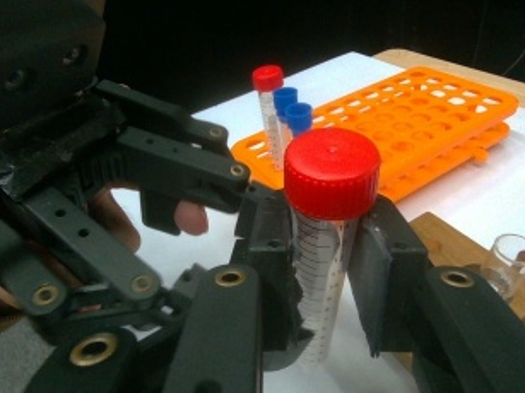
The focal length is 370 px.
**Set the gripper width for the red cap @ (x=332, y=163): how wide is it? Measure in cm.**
1.7

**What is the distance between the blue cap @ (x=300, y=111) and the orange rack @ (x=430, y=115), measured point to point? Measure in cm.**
16.1

